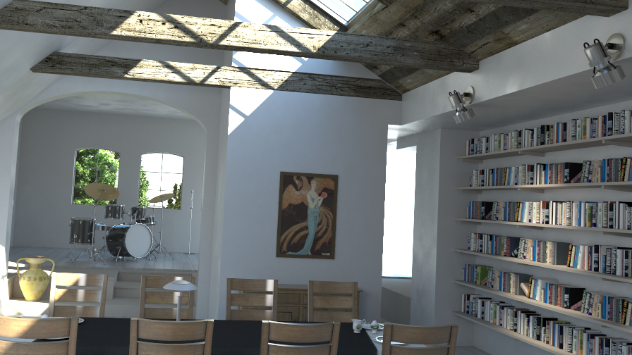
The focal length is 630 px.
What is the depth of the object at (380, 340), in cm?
446.0
